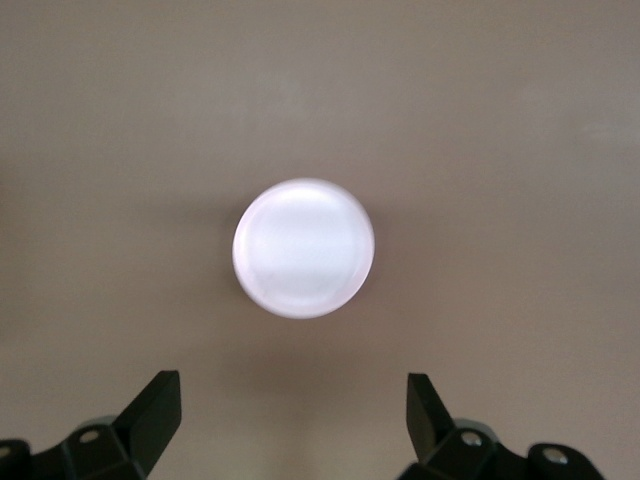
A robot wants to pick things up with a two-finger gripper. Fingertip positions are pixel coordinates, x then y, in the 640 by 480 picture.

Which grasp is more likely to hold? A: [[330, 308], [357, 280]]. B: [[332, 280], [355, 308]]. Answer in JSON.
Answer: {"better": "B", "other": "too_narrow"}

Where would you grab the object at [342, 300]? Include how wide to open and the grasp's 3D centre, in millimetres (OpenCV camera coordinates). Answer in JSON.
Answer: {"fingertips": [[227, 236], [253, 240]], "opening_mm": 34, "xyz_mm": [-108, -4, 511]}

